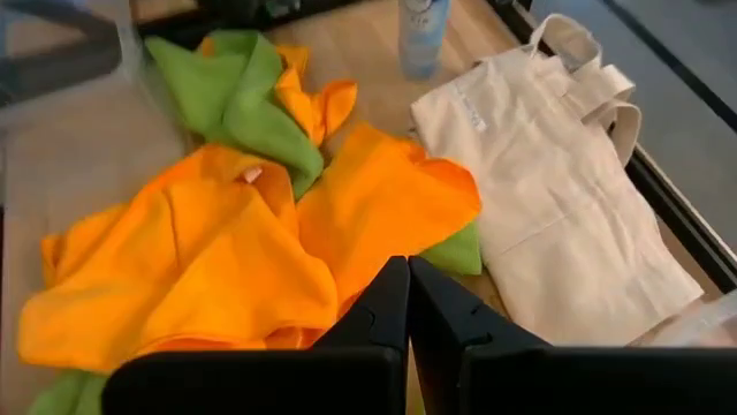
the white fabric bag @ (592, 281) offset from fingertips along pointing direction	222 mm
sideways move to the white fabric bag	right: 202 mm
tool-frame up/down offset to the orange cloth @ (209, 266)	down: 128 mm
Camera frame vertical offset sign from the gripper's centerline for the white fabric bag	down
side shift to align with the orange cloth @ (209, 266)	left: 177 mm
